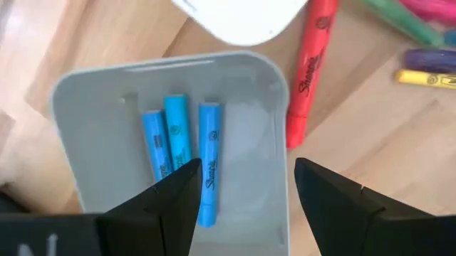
If a divider were set up midway between the blue Sharpie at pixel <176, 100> and the green marker at pixel <412, 28>, which compartment would the blue Sharpie end up in, from the camera's view: right or left? Answer: left
If this photo were flipped top-to-bottom, which side of the red marker at pixel <311, 59> would the blue Sharpie be on: left or right? Answer: left
To bring the blue marker at pixel <209, 109> into the middle of the view after focusing on the red marker at pixel <311, 59>, should I tell the operator to pan right or left? Answer: left
If the camera were centred on the green marker at pixel <412, 28> and should pan to centre the blue marker at pixel <209, 109>, which pan direction would be an error, right or left? Answer: right
If a printer prints this photo starting from its top edge, which of the red marker at pixel <311, 59> or the blue Sharpie gets printed first? Answer: the red marker
